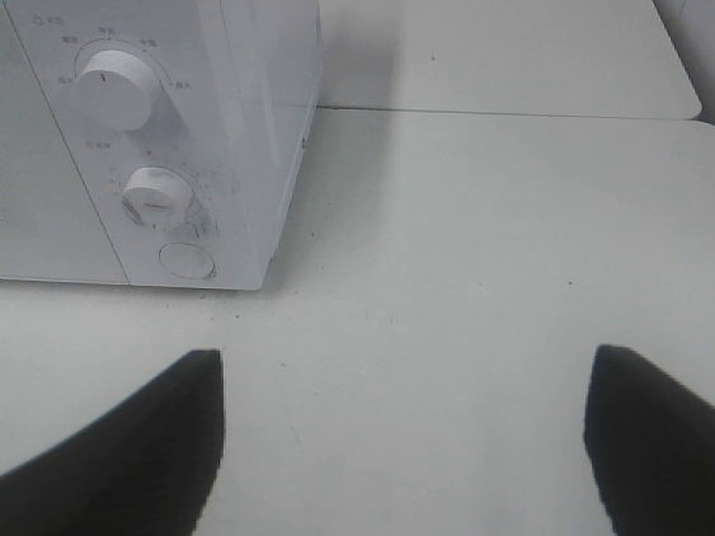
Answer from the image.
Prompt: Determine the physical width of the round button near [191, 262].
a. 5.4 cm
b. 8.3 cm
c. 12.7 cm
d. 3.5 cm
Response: d

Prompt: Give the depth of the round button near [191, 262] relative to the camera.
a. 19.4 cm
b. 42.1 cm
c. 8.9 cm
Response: b

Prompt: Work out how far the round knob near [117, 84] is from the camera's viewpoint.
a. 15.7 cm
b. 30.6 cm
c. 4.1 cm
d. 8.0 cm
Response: b

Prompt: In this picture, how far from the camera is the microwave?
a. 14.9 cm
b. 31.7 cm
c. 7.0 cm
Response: b

